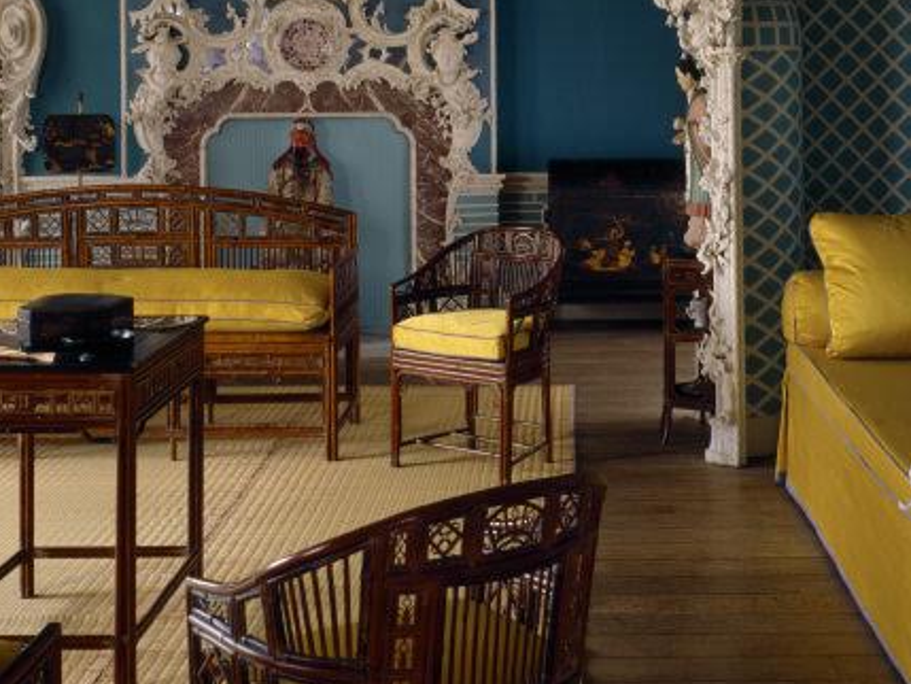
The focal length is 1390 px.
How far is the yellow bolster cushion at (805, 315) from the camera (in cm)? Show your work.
Edges: (804, 270), (808, 349)
Real span ≈ 30.1 cm
Span in the image = √((808 - 804)² + (349 - 270)²) = 79 px
Depth = focal length · real span / span in the image = 1390 · 30.1 / 79 = 529.6 cm
